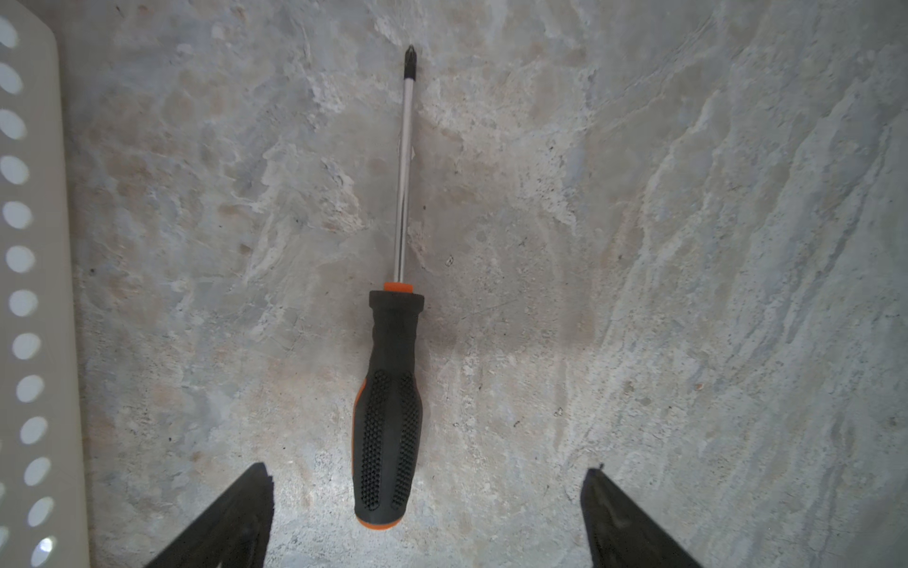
Going 0.05 m along the direction the fingers point: short of the screwdriver near column 394, row 394 still? (Y/N) Answer: N
The screwdriver near column 394, row 394, relative to the gripper: left side or right side? Answer: left
